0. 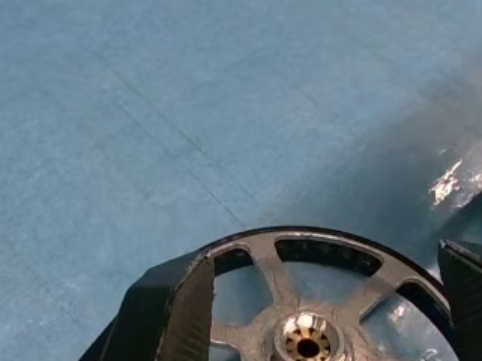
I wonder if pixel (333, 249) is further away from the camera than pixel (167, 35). No
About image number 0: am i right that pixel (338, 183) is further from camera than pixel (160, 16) No
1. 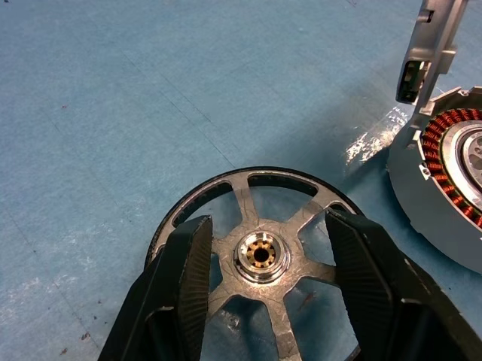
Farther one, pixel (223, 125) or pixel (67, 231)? Pixel (223, 125)
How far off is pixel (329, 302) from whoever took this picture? 12 cm
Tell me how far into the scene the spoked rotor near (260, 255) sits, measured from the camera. 11 cm
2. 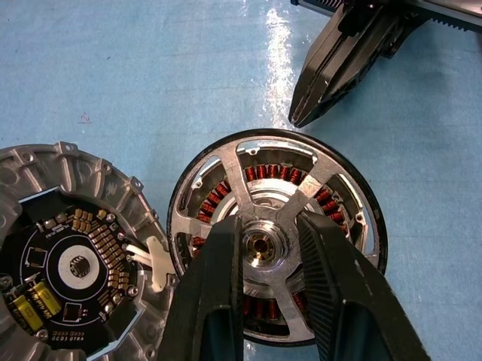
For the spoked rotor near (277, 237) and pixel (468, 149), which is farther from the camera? Pixel (468, 149)
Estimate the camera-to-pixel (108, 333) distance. 11 cm
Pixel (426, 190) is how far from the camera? 17 cm
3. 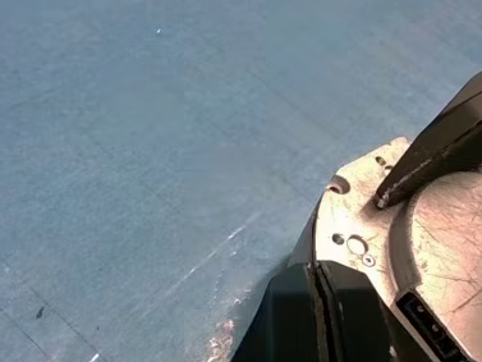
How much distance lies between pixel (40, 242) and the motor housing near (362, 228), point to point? 9 cm
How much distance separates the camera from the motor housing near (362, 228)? 12 cm
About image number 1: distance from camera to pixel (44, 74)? 16 cm
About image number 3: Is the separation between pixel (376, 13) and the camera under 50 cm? Yes
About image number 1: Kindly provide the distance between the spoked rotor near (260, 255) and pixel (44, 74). 15 cm
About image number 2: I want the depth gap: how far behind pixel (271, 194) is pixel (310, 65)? 5 cm
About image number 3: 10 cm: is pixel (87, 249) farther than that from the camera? Yes
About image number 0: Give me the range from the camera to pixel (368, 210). 18 cm
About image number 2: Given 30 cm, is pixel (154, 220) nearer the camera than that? Yes
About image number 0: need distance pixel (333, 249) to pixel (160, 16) 11 cm
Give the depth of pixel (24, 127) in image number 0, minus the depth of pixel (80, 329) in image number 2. 9 cm
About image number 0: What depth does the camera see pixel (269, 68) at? 21 cm
